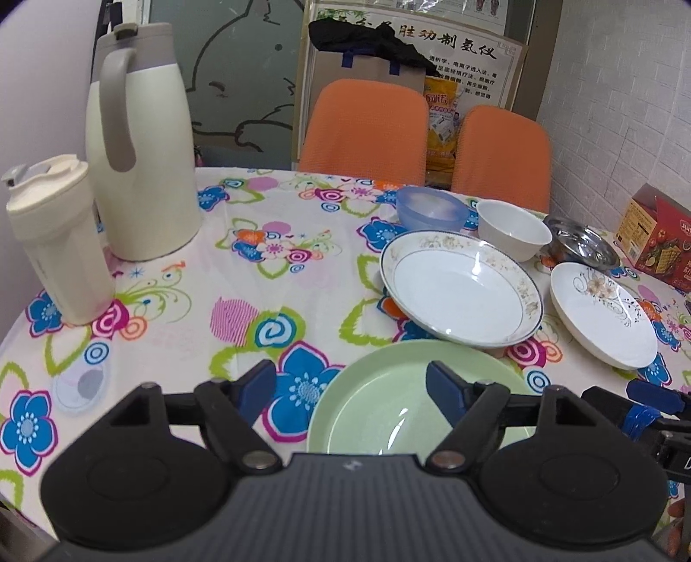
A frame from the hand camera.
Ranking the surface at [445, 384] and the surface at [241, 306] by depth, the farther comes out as the surface at [241, 306].
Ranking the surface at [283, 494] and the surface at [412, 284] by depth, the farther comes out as the surface at [412, 284].
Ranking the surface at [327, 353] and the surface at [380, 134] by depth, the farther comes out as the surface at [380, 134].
